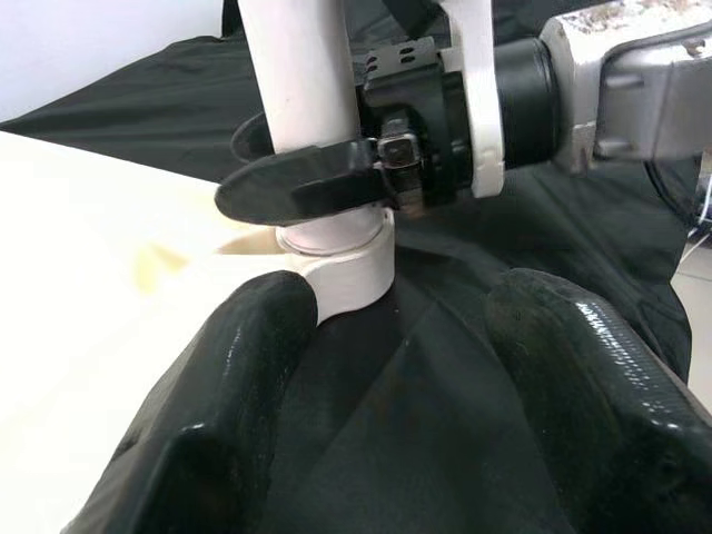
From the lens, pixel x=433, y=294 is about twenty-two centimetres away.
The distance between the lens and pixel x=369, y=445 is sixteen centimetres.
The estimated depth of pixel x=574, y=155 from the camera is sixteen centimetres.
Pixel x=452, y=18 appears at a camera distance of thirteen centimetres.
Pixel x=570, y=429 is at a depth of seven centimetres.
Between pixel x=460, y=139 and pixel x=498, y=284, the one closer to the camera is pixel x=498, y=284.
